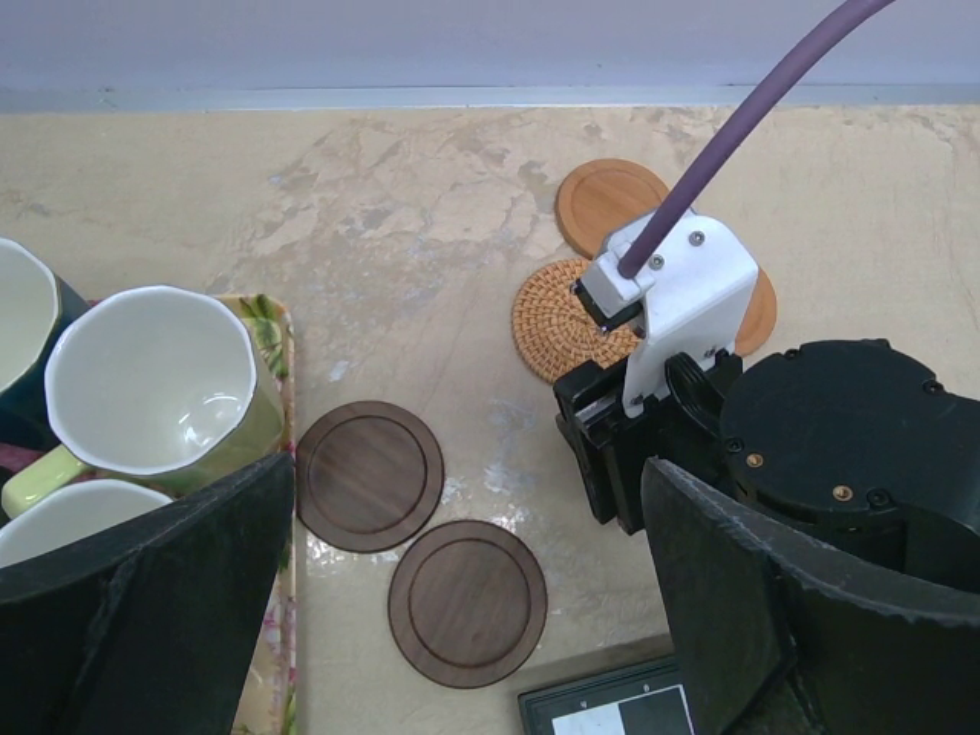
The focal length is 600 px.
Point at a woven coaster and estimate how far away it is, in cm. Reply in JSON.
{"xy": [556, 336], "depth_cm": 39.6}
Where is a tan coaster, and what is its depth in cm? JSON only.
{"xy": [607, 192], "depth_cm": 43.8}
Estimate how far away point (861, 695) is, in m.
0.061
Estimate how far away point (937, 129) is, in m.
0.505
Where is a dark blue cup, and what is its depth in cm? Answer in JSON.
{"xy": [39, 305], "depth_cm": 26.1}
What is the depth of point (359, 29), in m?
0.423
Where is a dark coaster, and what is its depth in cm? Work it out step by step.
Location: (369, 460)
Opposite edges: (370, 401), (370, 552)
Size in the image = 552 - 401 = 151 px
Physical size: about 8.8 cm
Distance from the camera = focal length * physical size / size in the image = 600 * 8.8 / 151 = 35.0 cm
